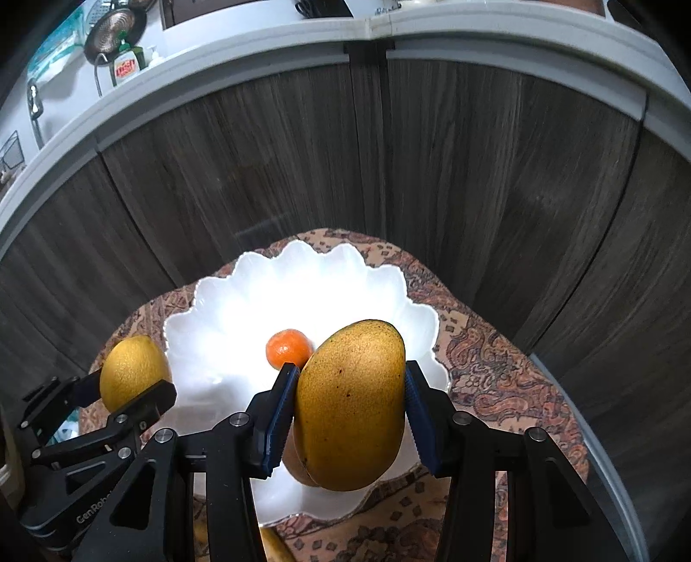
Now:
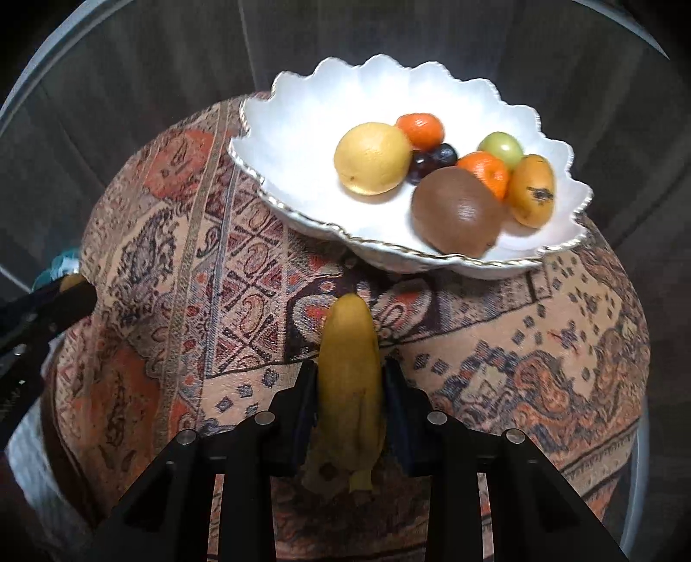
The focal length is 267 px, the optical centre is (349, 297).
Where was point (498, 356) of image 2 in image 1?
[377, 533]
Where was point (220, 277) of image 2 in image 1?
hidden
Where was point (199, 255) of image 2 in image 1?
hidden
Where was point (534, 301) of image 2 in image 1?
[411, 482]
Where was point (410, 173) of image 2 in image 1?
hidden
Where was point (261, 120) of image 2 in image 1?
hidden
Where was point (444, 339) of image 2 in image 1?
[331, 529]
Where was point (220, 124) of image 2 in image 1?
hidden
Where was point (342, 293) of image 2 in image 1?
hidden
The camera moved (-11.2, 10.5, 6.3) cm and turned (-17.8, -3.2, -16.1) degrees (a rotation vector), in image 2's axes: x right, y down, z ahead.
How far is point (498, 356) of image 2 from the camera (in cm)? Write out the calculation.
Match in image 1: (377, 533)
Lens distortion: too large to triangulate
Depth by eye ≈ 15.3 cm
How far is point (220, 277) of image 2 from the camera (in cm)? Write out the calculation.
Match in image 1: hidden, so can't triangulate
Depth by eye ≈ 17.5 cm
